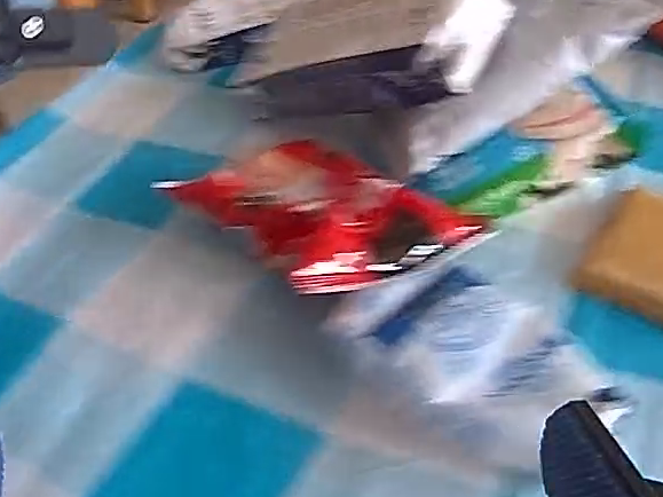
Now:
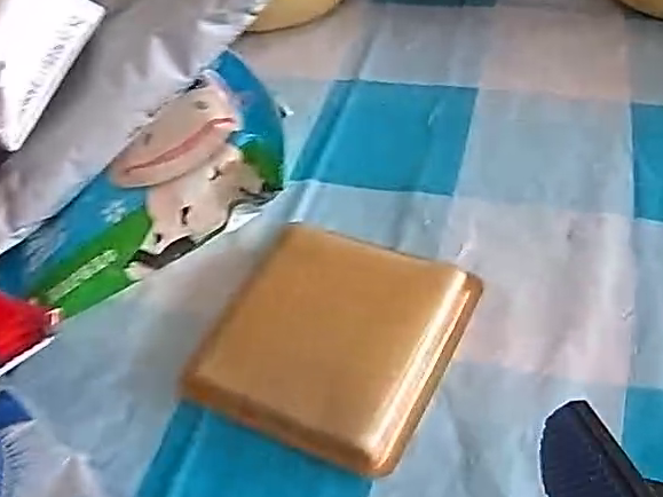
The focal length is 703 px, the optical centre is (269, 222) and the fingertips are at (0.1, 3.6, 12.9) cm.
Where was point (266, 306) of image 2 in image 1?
[630, 232]
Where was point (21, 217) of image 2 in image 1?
[445, 146]
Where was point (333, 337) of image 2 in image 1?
out of view
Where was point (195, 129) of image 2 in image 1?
[577, 108]
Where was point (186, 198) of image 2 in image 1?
[574, 153]
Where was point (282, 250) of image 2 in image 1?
[628, 202]
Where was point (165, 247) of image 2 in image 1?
[553, 186]
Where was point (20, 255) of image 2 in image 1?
[434, 177]
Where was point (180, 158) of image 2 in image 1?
[568, 125]
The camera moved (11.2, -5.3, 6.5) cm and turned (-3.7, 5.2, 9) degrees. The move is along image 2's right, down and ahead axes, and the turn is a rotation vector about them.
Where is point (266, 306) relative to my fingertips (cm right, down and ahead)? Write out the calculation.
Match in image 1: (630, 232)
Lens distortion: too large to triangulate
Estimated depth: about 18.5 cm
Right of the camera = (x - centre x) * depth / focal length = (266 - 269) * 18.5 / 703 = -0.1 cm
Down from the camera = (y - centre y) * depth / focal length = (306 - 222) * 18.5 / 703 = 2.2 cm
From the fingertips = (right, down, depth) - fingertips = (-0.1, 2.2, 18.5) - (0.1, 3.6, 12.9) = (-0.2, -1.4, 5.6) cm
Between the fingers? no
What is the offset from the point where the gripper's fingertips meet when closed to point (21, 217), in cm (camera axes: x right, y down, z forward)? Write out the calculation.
Match in image 1: (445, 146)
Lens distortion: small
Corrected for the turn = (445, 146) rotated by (3.7, -5.2, -9) degrees = (363, 80)
Disparity in x = 363 - 21 = 342 px
Pixels from centre = 363 - 269 = 94 px
Depth = (focal length * move right - pixels from centre * move ahead) / disparity = (703 * 11.2 - 94 * 6.5) / 342 = (7873.6 - 611) / 342 = 7262.6 / 342 = 21.2 cm
Right of the camera: about -7.8 cm
Down from the camera: about -0.2 cm
From the fingertips = (right, down, depth) - fingertips = (-7.8, -0.2, 21.2) - (0.1, 3.6, 12.9) = (-7.9, -3.8, 8.3) cm
Between the fingers? no
